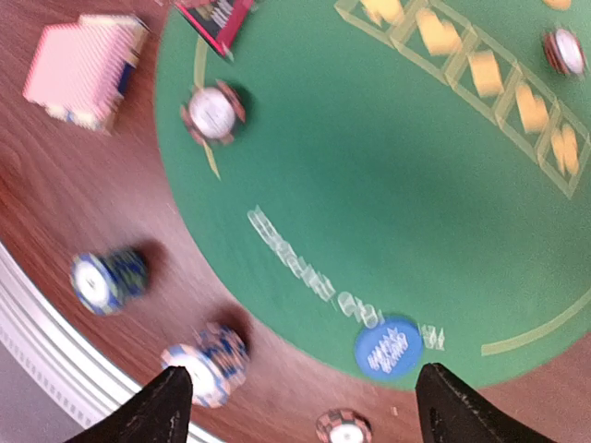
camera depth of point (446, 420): 7 centimetres
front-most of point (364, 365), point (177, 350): point (177, 350)
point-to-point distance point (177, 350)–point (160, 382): 10 centimetres
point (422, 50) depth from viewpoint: 18 centimetres
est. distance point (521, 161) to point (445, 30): 11 centimetres
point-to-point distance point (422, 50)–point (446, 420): 21 centimetres
